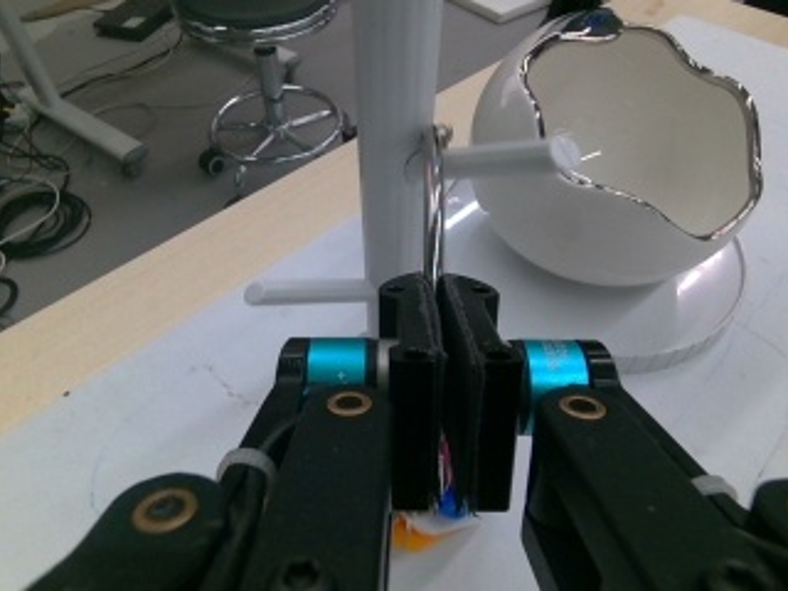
[request] On screen, is the white egg-shaped bowl at 619,220 positioned down or up compared with the white stand at 87,126?
[reply] down
[request] The white stand at 87,126 is where the white egg-shaped bowl at 619,220 has to end up. Which way does it move, left or right?
[reply] left
[request] With the gripper fingers opening to 300 mm, is the white egg-shaped bowl at 619,220 too wide to fit between them? True or false?
[reply] false
[request] If the robot picked up the white stand at 87,126 and carried it to the white egg-shaped bowl at 619,220, would that object end up farther from the camera or closer to it than where it started?
[reply] closer
